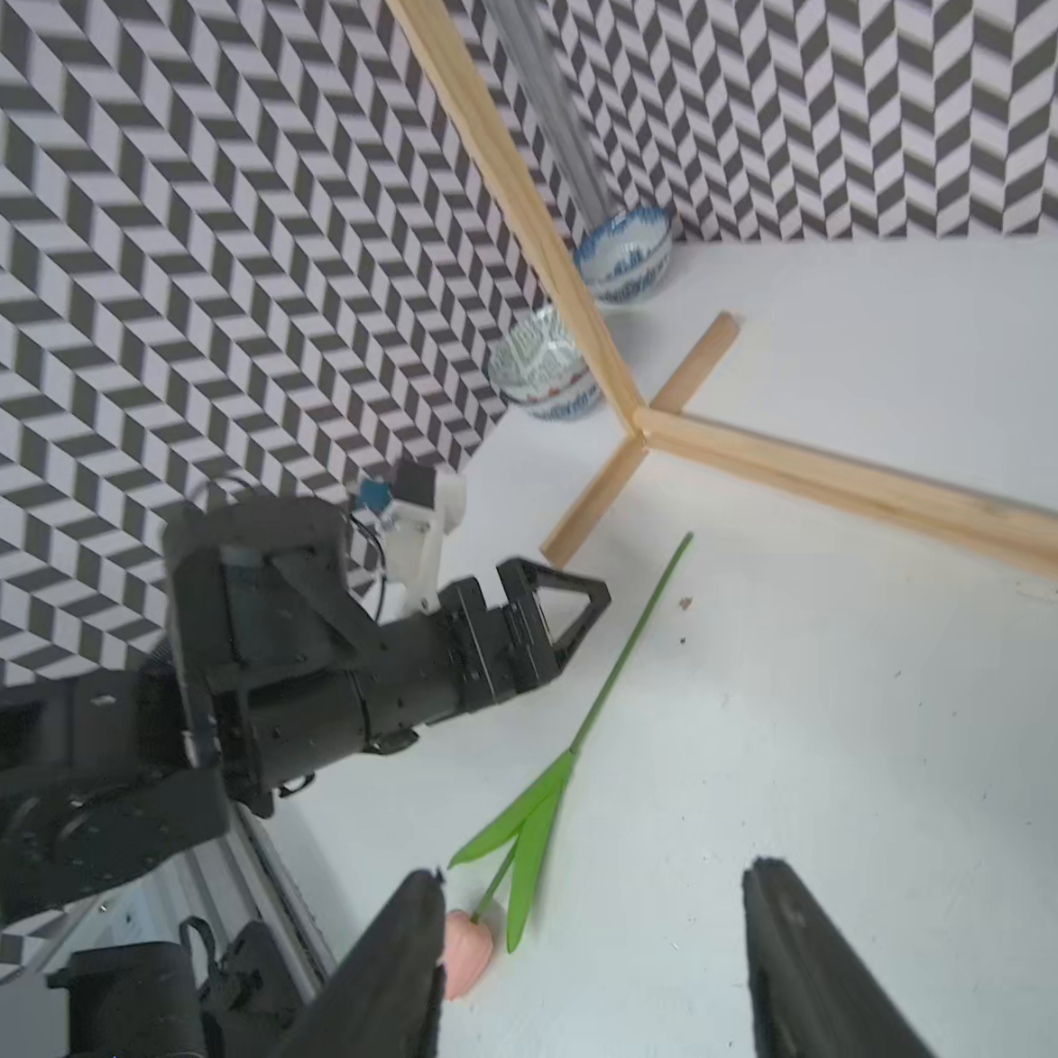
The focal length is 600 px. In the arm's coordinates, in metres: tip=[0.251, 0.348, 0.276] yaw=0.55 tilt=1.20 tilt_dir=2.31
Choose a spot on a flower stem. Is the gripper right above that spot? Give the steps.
Flower stem: pixel (575, 748)
Going straight down, the gripper lands at: (814, 1016)
Error right in the picture ~ -0.115 m
Error up in the picture ~ 0.137 m
Picture right, in the arm's axes = (cos(yaw), sin(yaw)) = (cos(0.55), sin(0.55)) = (0.853, 0.523)
Picture up, in the arm's axes = (-sin(yaw), cos(yaw)) = (-0.523, 0.853)
Move = error right * picture right + error up * picture up = -0.115 * (0.853, 0.523) + 0.137 * (-0.523, 0.853) = (-0.170, 0.057) m
Target = tip + move = (0.251, 0.348) + (-0.170, 0.057) = (0.081, 0.405) m
Distance to move = sqrt((-0.170)**2 + 0.057**2) = 0.179 m
Lined up (within 0.02 m)? 0.179 >= 0.02, so no
